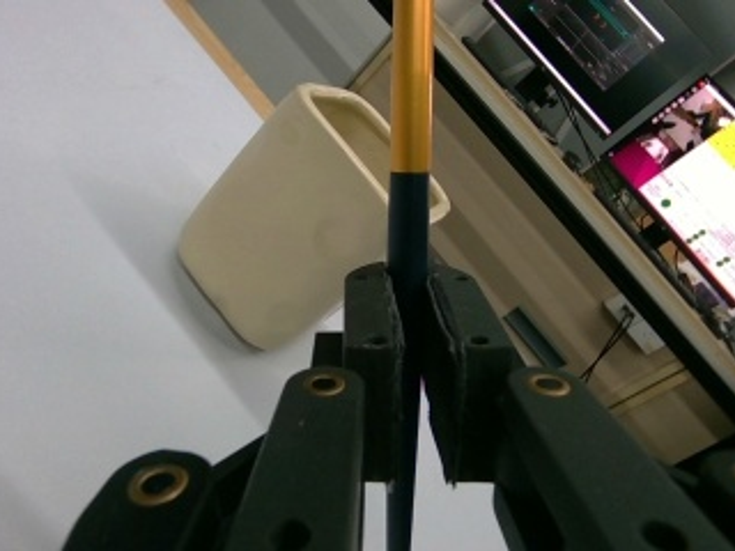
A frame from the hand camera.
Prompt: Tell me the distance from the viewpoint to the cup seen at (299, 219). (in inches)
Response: 8.2 in

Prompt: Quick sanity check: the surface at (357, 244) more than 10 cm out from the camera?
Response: Yes

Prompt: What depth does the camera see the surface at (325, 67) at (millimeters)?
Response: 1452 mm

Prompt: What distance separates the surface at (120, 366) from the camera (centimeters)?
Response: 19.1 cm

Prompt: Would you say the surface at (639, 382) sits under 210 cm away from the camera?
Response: Yes

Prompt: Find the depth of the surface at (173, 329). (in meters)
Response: 0.220 m

